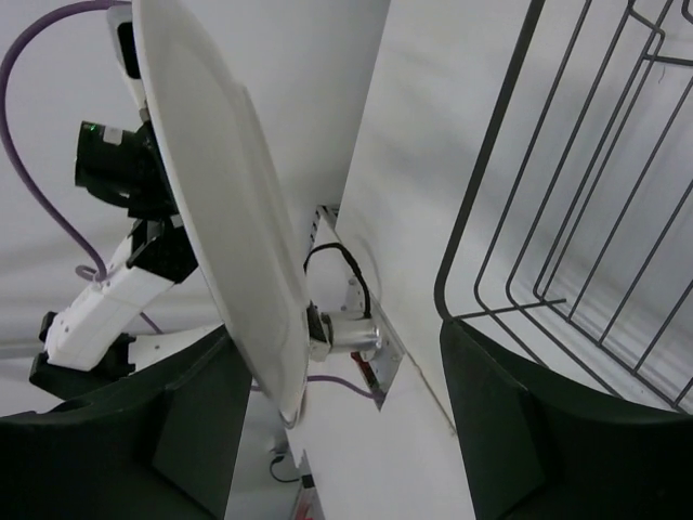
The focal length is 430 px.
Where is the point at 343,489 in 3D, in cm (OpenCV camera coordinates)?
(-2.0, 42.6, 80.5)

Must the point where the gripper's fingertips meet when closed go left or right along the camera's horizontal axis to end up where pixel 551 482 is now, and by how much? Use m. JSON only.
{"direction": "right", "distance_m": 0.035}

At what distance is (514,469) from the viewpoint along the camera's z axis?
0.083 meters

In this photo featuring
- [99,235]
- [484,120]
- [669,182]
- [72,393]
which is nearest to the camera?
[669,182]

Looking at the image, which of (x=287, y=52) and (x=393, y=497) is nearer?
(x=393, y=497)

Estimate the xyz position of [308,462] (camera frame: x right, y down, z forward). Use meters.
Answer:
(-0.110, 0.465, 1.003)

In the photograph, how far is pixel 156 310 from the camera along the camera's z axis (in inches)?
37.40

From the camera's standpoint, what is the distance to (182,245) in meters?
0.421

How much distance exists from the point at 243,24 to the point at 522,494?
2.575 ft

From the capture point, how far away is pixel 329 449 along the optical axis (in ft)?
2.857

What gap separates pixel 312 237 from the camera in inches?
38.30

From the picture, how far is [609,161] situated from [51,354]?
1.935ft

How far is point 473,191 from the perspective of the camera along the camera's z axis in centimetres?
31.7

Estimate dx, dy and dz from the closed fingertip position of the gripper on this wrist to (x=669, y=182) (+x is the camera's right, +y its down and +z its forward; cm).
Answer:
(21.9, -7.8, 14.0)

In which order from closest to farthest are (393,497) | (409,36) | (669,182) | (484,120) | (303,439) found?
1. (669,182)
2. (484,120)
3. (409,36)
4. (393,497)
5. (303,439)

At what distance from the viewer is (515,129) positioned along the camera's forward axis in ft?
1.359

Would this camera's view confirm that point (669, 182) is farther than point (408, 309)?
No

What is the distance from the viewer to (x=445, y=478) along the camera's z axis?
20.38 inches

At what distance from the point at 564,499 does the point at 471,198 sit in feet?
0.898

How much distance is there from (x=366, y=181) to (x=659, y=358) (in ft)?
1.657

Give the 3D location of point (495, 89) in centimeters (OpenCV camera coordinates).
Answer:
(14.7, -18.3, 44.1)

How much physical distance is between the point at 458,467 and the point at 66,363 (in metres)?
0.470

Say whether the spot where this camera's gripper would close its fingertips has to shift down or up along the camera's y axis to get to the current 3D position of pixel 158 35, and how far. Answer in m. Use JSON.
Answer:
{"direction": "up", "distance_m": 0.083}

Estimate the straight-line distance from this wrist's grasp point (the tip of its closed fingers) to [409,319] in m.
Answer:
0.456

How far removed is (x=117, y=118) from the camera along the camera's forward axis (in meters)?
0.711

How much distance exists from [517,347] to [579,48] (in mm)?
271
